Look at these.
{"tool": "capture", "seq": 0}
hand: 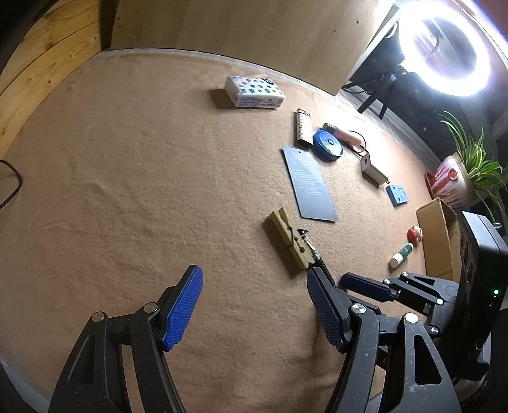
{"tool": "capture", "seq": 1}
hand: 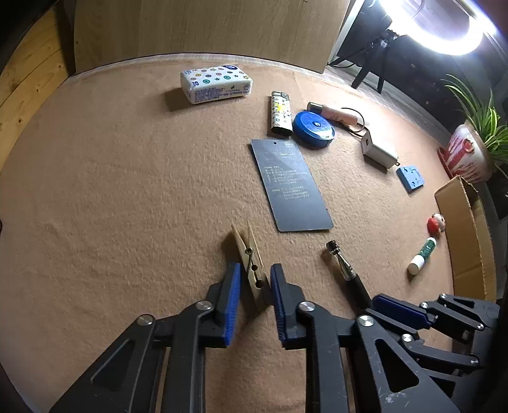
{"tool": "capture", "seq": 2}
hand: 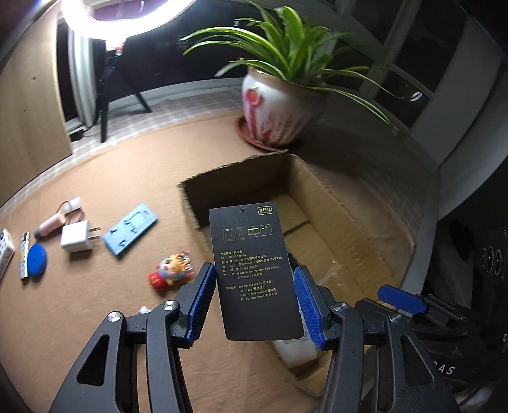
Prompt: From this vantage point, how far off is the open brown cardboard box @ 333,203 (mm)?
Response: 246mm.

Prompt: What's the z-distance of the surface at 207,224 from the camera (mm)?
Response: 246mm.

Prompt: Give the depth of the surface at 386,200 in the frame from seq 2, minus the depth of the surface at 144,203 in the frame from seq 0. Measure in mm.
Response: 240mm.

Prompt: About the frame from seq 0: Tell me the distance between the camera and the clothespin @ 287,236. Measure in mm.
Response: 175mm.

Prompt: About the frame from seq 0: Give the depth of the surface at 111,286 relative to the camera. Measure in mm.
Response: 114mm.

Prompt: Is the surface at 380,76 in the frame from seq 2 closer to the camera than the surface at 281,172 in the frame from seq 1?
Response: No.

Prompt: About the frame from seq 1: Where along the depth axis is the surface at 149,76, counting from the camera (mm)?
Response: 203mm.

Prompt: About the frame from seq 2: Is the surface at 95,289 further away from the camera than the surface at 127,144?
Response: No.

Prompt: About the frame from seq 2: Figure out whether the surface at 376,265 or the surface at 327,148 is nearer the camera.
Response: The surface at 376,265.

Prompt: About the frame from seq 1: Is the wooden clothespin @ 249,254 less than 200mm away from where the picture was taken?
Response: Yes.

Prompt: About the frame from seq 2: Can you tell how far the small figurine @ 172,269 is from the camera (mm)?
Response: 192mm.

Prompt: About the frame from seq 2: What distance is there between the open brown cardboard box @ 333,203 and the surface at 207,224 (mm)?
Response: 167mm.

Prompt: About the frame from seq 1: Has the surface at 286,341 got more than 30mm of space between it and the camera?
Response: Yes.

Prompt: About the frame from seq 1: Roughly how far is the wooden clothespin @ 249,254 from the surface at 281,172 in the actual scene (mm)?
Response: 81mm.

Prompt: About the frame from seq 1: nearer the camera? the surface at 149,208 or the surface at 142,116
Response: The surface at 149,208.

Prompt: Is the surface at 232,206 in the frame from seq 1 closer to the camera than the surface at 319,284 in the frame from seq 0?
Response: No.

